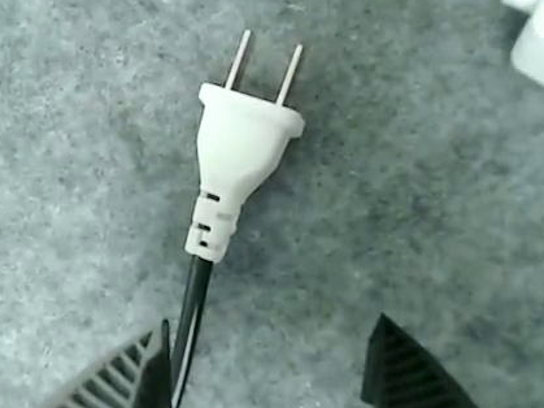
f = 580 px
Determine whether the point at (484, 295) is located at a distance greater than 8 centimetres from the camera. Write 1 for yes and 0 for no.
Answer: 1
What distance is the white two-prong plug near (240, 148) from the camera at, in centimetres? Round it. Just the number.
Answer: 13
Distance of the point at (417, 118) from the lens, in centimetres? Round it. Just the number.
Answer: 14
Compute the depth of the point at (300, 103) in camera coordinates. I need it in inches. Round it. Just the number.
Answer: 6
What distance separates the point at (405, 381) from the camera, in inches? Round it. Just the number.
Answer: 4
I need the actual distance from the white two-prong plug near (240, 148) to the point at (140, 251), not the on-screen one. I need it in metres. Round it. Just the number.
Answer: 0.04
